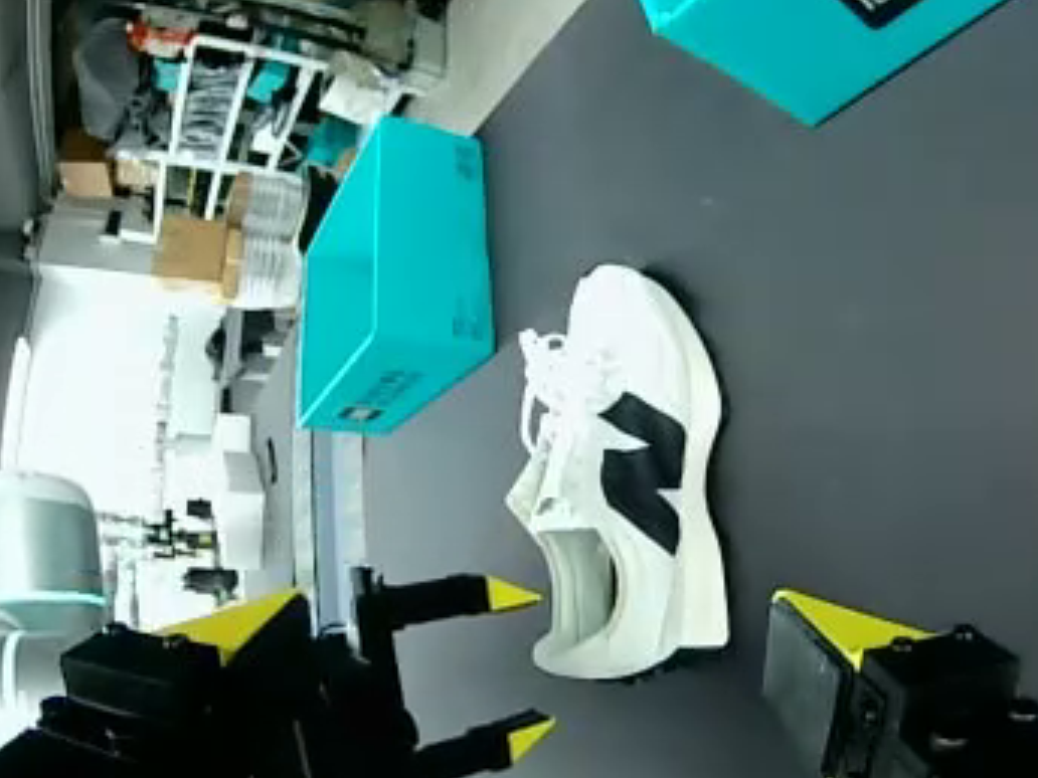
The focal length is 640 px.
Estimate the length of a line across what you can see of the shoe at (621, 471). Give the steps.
Real size ≈ 11.9 cm
Edges: (522, 474), (703, 469)
Size in pixels = √((703 − 522)² + (474 − 469)²) = 181 px
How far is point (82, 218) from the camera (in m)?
4.11
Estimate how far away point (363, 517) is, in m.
1.03
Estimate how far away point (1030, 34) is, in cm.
23.0
